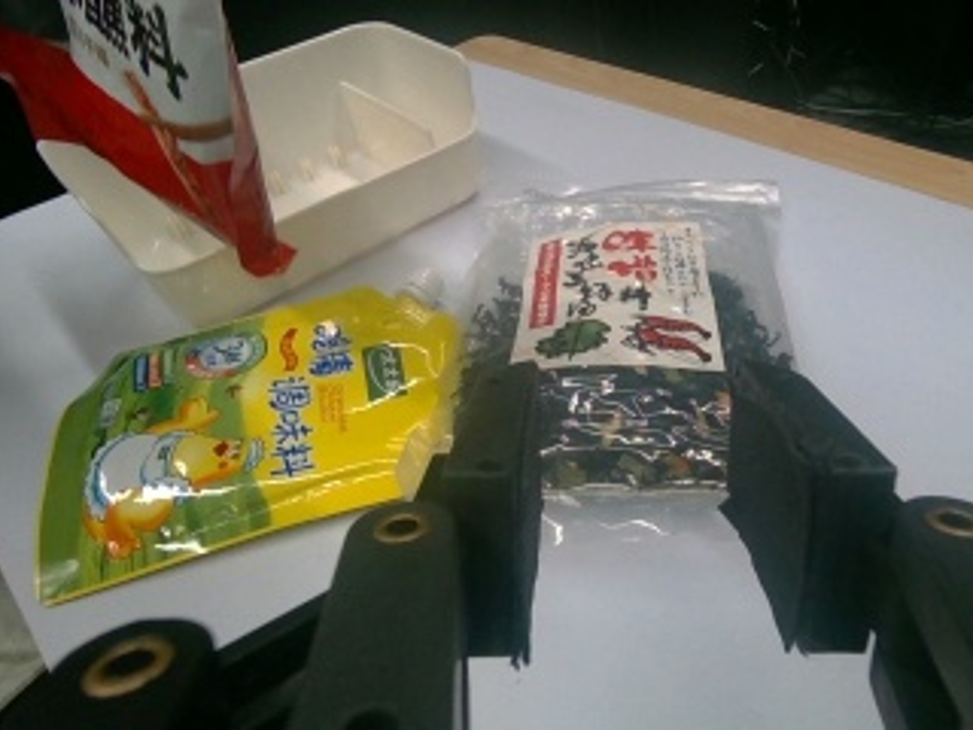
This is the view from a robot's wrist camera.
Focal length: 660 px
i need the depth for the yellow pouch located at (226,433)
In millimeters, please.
Estimated at 309 millimeters.
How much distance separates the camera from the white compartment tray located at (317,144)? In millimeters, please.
502 millimeters or so.
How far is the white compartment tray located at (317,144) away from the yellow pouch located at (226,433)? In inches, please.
11.0 inches or so.
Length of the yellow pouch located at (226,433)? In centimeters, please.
19.5 centimeters, roughly.
